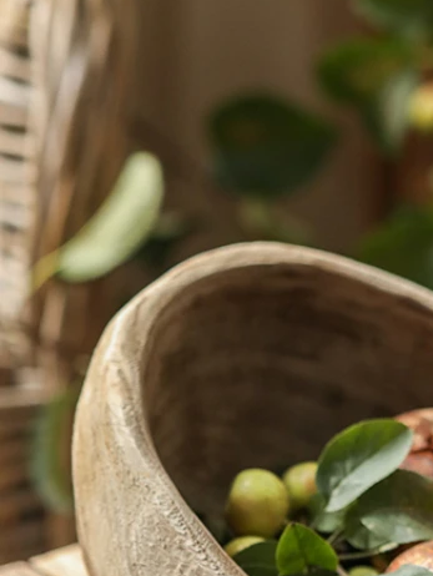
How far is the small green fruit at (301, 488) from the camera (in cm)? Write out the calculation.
Edges: (299, 463), (299, 510)
True span ≈ 2.0 cm
Span in the image = 510 - 463 = 47 px
Focal length ≈ 3550 px
Distance = focal length * true span / span in the image = 3550 * 2.0 / 47 = 151.1 cm
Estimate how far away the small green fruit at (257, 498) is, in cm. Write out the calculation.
Edges: (257, 468), (257, 536)
True span ≈ 2.9 cm
Span in the image = 536 - 468 = 68 px
Distance = focal length * true span / span in the image = 3550 * 2.9 / 68 = 151.4 cm
